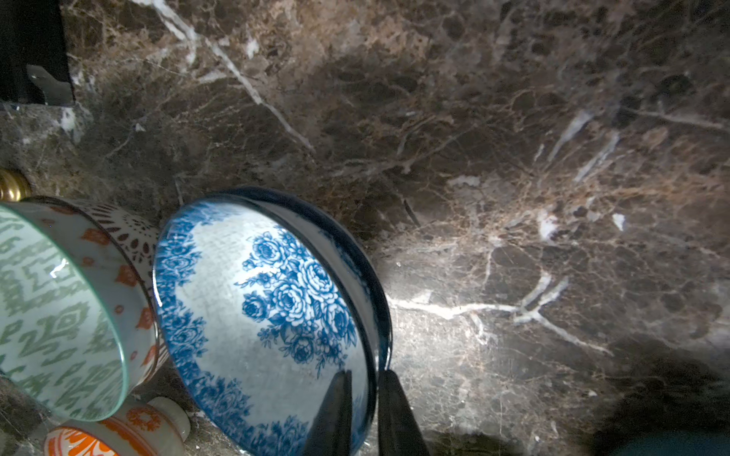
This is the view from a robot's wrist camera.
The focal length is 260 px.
How far does the hand need to go straight ahead to be even with the pale green-patterned bowl at [77, 328]? Roughly is fine. Reply in plain English.
=> In the pointing direction, the distance still to close between the jaws and the pale green-patterned bowl at [77, 328] is 0.06 meters.
How far in front of the tool tip does the blue-floral bowl at [262, 325] sit along the gripper's axis, ignoring sideways offset? Roughly is fine. Reply in plain English.
=> The axial distance from the jaws to the blue-floral bowl at [262, 325] is 0.05 meters.
How much do the fingers need to go left or right to get in line with the blue-floral bowl at [262, 325]? Roughly is fine. Reply in plain English.
=> Centering the tool tip on the blue-floral bowl at [262, 325] calls for a sideways translation of 0.06 meters left.
To get my fingers lined up with the pale green-patterned bowl at [77, 328], which way and how far do I move sideways? Roughly is fine. Reply in plain English.
=> Taken left-right from the claw, the pale green-patterned bowl at [77, 328] is located 0.19 meters left.
